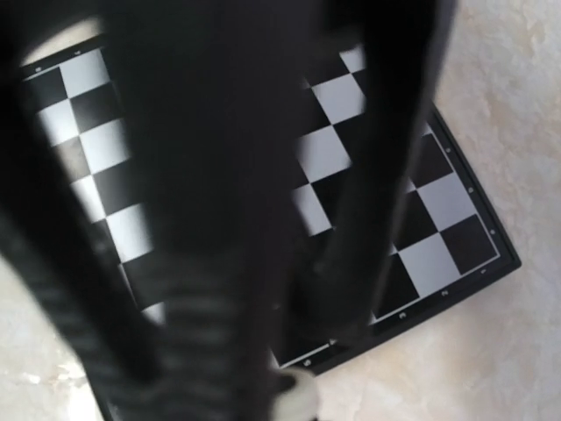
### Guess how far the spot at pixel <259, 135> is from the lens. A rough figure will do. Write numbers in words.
three centimetres

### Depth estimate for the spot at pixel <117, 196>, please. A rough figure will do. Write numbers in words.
twenty-eight centimetres

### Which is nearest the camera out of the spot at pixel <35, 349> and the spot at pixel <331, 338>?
the spot at pixel <331, 338>

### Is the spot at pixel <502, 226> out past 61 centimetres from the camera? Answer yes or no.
no

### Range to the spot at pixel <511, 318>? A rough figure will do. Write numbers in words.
twenty-eight centimetres

